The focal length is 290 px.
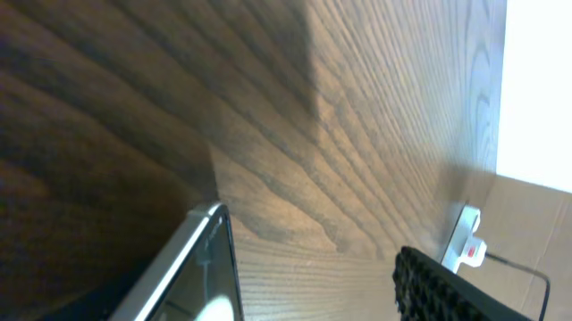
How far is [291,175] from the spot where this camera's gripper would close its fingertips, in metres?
0.047

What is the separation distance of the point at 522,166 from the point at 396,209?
78.4 centimetres

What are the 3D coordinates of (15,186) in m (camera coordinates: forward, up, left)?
(0.062, -0.006, 0.059)

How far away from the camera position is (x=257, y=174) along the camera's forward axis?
117 millimetres

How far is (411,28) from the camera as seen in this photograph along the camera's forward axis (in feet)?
0.597

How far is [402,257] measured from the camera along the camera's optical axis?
9.4 centimetres

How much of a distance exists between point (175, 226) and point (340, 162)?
9.8 centimetres

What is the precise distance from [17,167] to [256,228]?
0.082 m

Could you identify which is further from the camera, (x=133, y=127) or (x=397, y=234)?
(x=397, y=234)

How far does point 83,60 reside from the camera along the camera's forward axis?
0.064m

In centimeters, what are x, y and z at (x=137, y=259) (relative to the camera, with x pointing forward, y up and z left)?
(8.8, -3.0, 4.6)

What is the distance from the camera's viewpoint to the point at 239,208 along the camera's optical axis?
115 mm

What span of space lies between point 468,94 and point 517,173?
2.367 ft

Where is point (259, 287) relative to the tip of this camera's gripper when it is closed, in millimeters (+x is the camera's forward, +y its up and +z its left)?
(45, -28, 13)

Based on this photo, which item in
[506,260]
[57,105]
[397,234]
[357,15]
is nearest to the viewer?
[57,105]

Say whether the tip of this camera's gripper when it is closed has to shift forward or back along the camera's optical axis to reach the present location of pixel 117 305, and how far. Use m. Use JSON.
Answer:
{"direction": "back", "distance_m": 0.031}

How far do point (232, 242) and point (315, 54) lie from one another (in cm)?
8.4

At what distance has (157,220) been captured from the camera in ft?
0.293

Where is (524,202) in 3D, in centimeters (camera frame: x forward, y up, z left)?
(87.2, -12.8, -71.5)

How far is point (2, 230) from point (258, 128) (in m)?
0.075

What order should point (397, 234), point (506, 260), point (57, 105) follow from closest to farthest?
point (57, 105)
point (397, 234)
point (506, 260)

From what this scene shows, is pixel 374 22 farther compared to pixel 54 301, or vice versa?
pixel 374 22

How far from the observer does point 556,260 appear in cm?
79.0

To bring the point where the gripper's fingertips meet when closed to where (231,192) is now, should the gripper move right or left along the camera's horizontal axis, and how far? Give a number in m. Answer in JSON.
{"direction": "left", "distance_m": 0.020}

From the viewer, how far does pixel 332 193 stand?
16.6 cm

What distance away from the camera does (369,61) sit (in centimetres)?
15.6
